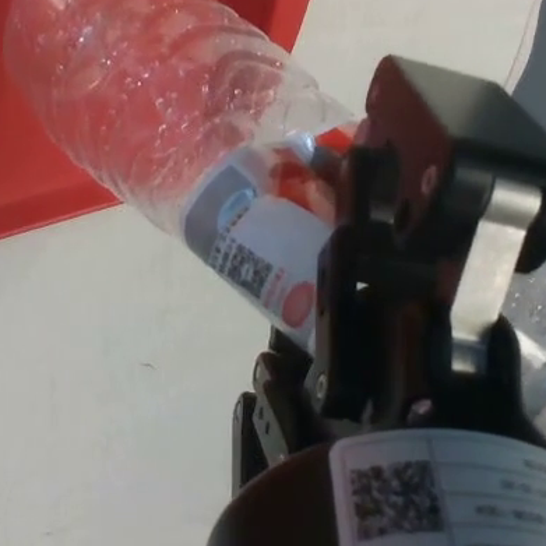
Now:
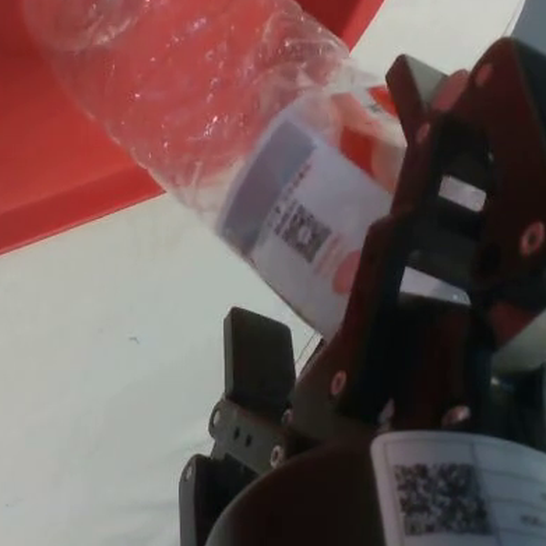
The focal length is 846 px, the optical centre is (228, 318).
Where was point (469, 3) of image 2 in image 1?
[457, 21]
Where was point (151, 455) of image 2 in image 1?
[210, 501]
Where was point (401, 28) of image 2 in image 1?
[374, 47]
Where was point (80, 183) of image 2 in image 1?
[29, 195]
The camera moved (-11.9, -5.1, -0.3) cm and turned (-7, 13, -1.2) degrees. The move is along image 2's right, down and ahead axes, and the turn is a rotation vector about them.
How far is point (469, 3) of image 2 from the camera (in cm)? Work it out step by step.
Same point in image 1: (457, 21)
Lens distortion: small
With the camera's turn undone = (457, 21) rotated by (7, -13, 1.2) degrees = (273, -85)
Parallax in x = 273 − 469 = -196 px
Pixels from centre = 273 − 228 = 45 px
Depth = (focal length × move right − pixels from centre × move ahead) ÷ parallax = (846 × (-11.9) − 45 × (-0.3)) ÷ (-196) = (-10067.4 − (-13.5)) ÷ (-196) = -10053.9 ÷ (-196) = 51.3 cm
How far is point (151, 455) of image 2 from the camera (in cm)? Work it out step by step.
Same point in image 1: (210, 501)
Lens distortion: small
With the camera's turn undone = (210, 501) rotated by (7, -13, 1.2) degrees = (13, 396)
Parallax in x = 13 − 151 = -138 px
Pixels from centre = 13 − 228 = -215 px
Depth = (focal length × move right − pixels from centre × move ahead) ÷ parallax = (846 × (-11.9) − (-215) × (-0.3)) ÷ (-138) = (-10067.4 − 64.5) ÷ (-138) = -10131.9 ÷ (-138) = 73.4 cm
